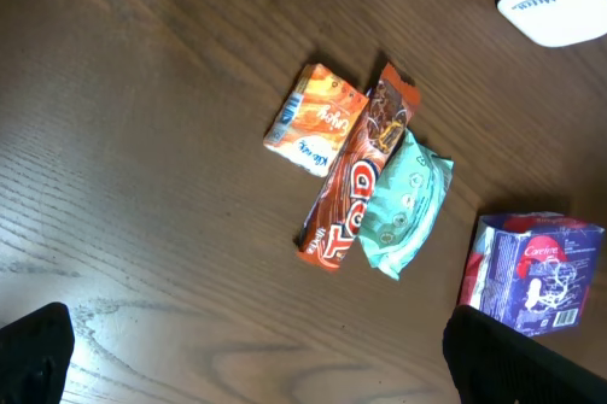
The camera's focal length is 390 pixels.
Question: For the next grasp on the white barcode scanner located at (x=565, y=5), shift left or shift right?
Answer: right

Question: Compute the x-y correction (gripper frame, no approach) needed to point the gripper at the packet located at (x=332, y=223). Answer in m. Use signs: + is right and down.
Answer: [0.065, 0.101]

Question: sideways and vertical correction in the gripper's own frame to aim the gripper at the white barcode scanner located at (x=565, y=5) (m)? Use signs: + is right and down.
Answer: [0.247, -0.067]

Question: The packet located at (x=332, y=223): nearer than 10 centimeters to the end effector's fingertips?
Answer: nope

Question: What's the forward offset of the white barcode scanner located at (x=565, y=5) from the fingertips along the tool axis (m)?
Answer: 0.273

